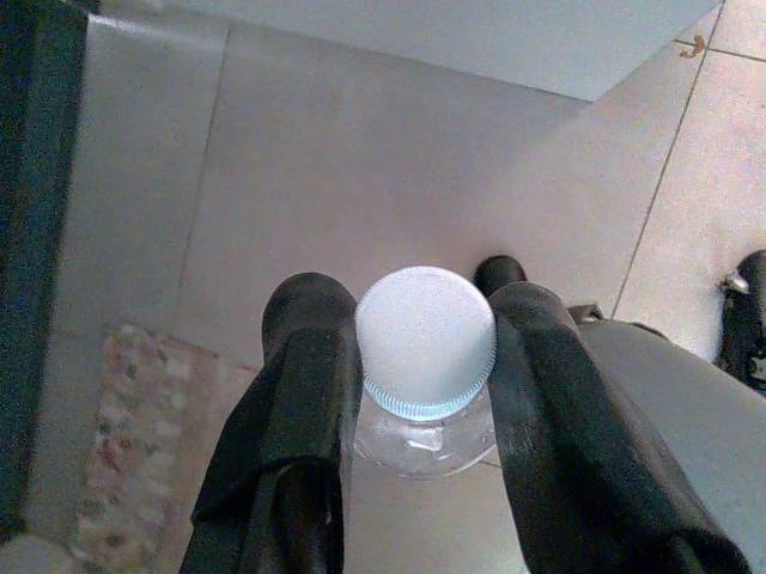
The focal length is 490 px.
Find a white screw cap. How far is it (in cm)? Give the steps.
Pixel: (427, 340)
Edge pixels: (419, 268), (435, 420)
Size in pixels = √((435 − 419)² + (420 − 268)²) = 153 px
True size ≈ 2.9 cm
Depth = focal length × true size / size in pixels = 490 × 2.9 / 153 = 9.3 cm
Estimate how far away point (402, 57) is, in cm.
59.3
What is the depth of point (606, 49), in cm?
45.4
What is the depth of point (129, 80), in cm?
64.6
